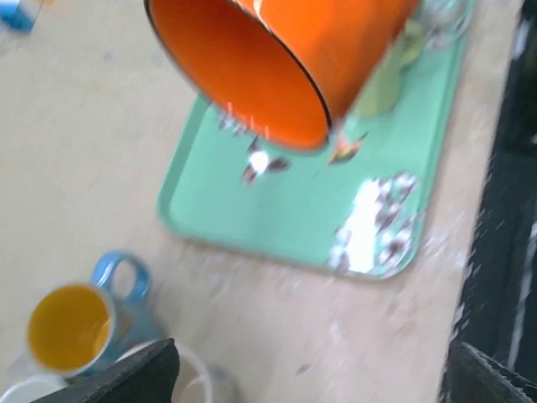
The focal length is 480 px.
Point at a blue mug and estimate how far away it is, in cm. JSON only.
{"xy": [90, 323], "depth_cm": 47.1}
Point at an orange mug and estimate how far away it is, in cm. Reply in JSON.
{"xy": [299, 54], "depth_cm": 16.2}
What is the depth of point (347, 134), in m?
0.58
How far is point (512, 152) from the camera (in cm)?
55.1
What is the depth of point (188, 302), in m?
0.54
